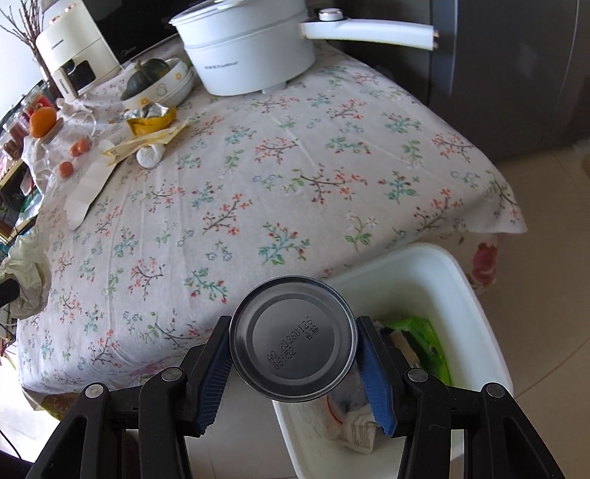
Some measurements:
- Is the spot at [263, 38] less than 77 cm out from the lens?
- Yes
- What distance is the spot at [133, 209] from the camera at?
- ~33 cm
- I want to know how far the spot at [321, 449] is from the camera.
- ~26 cm
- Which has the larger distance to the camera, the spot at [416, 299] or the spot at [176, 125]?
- The spot at [176, 125]
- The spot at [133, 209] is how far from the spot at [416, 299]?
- ~43 cm
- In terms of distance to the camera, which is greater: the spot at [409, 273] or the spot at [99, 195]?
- The spot at [99, 195]
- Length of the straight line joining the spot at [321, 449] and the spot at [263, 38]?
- ~60 cm
